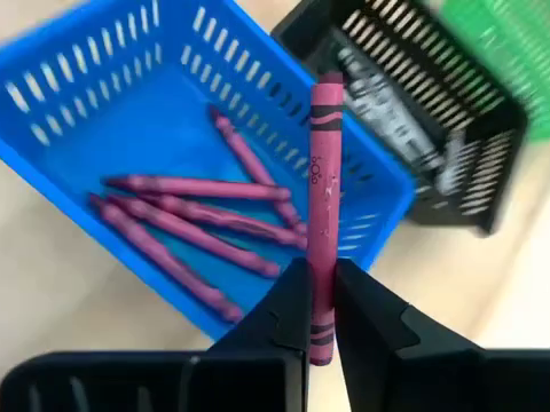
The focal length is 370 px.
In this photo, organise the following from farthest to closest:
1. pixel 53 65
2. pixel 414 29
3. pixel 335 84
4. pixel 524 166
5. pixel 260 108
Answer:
1. pixel 524 166
2. pixel 414 29
3. pixel 260 108
4. pixel 53 65
5. pixel 335 84

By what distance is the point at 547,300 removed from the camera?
274 mm

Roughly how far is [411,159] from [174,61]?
16.0cm

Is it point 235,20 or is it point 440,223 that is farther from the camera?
point 440,223

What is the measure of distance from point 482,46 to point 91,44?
25.7 cm

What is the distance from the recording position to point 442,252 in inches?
9.77

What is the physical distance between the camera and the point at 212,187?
18.9 cm

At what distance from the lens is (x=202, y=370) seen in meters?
0.035

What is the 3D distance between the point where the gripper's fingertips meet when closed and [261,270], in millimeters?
87

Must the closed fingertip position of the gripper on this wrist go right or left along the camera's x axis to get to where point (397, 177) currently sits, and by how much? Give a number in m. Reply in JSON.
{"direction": "right", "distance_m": 0.044}

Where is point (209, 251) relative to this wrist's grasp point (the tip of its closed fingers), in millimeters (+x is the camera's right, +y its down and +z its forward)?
(-48, 4, 81)

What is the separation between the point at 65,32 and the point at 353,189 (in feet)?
0.479

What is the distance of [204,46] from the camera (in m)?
0.190

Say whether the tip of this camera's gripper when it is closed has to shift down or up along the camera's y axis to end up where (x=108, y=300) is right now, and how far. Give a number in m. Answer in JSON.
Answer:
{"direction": "down", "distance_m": 0.024}

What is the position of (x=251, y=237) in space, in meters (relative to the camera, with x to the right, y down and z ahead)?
(-0.012, 0.017, 0.200)

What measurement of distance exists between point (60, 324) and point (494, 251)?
0.905ft

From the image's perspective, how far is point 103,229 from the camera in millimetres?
124

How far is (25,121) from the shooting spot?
0.152 metres

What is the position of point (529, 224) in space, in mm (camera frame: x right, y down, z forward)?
(206, 15, 289)

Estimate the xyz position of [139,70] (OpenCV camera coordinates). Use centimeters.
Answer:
(-6.8, -6.9, 19.0)

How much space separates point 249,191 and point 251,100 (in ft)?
0.159

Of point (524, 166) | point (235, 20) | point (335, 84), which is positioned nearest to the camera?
point (335, 84)

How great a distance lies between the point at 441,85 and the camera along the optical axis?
25.1 centimetres

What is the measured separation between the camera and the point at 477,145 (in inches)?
9.86

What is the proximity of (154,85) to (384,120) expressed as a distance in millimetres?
146

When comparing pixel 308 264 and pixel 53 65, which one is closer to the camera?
pixel 308 264

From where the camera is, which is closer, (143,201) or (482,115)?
(143,201)
